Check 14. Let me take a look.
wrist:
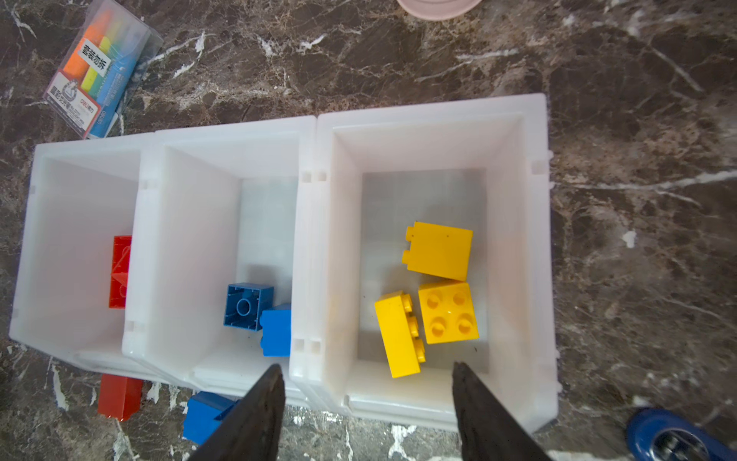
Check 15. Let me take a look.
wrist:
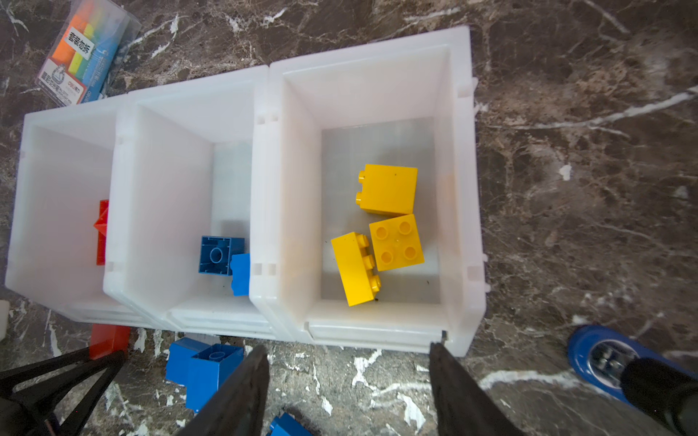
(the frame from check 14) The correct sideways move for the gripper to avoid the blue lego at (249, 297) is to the right.
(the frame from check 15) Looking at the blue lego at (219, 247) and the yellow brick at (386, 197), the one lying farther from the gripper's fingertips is the blue lego.
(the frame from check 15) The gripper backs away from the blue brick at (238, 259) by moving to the right.
